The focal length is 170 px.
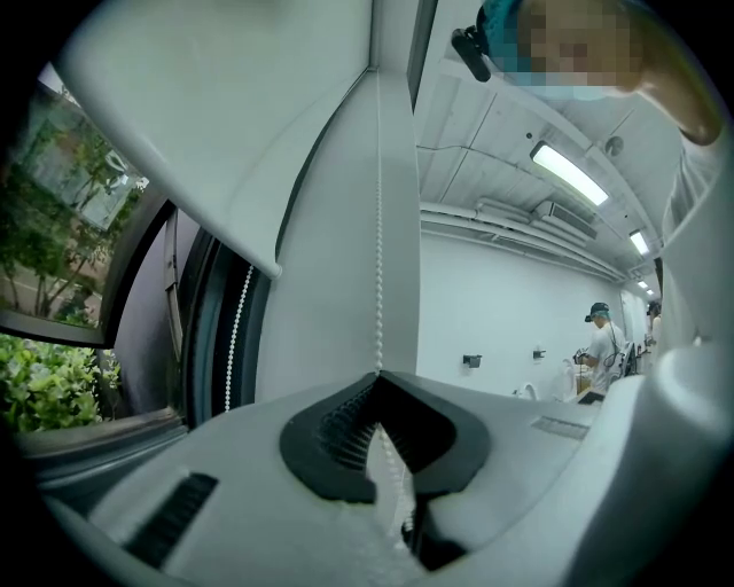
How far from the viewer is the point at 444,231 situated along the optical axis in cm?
189.8

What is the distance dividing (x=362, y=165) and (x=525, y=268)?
106.54 inches

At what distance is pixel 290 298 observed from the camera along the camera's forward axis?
9.46 inches

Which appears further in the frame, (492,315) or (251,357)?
(492,315)

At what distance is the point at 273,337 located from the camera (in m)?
0.23

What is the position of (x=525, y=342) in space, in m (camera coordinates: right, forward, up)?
(1.937, 1.675, -0.626)

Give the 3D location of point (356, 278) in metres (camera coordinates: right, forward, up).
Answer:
(-0.020, 0.250, 0.020)

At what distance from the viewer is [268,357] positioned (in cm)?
21.8

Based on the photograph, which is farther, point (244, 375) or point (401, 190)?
point (401, 190)

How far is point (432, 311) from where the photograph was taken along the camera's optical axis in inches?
69.50

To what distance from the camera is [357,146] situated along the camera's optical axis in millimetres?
324

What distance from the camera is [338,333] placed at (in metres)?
0.23

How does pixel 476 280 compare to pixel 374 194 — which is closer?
pixel 374 194

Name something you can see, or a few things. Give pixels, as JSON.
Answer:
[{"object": "chain", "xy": [234, 333]}]

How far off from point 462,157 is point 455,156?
69 mm

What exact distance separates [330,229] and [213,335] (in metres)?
0.23

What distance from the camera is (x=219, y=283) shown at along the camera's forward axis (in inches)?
6.95

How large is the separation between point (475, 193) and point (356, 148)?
1.94m
